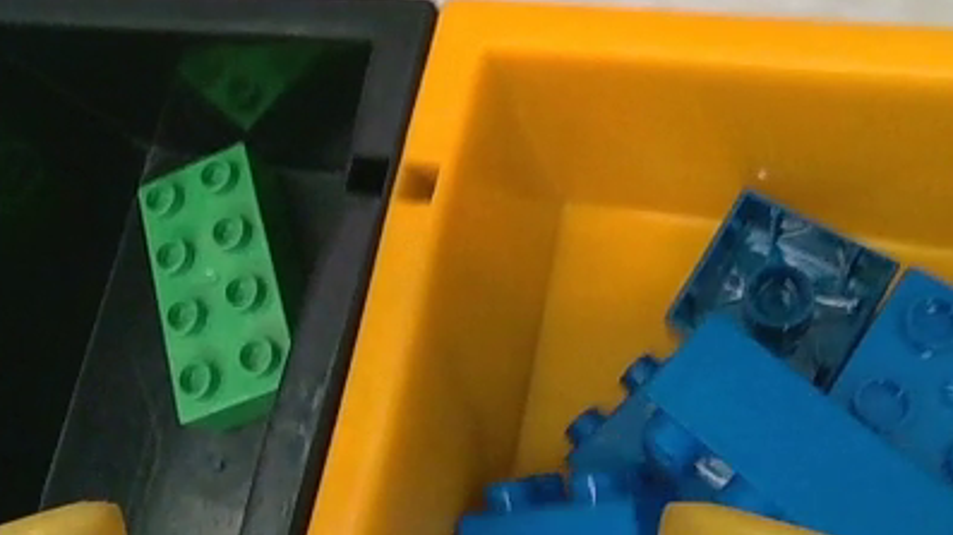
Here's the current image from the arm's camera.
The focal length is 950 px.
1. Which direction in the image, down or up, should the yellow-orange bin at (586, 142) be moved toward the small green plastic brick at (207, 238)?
down
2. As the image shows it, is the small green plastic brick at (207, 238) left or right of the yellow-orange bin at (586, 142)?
left
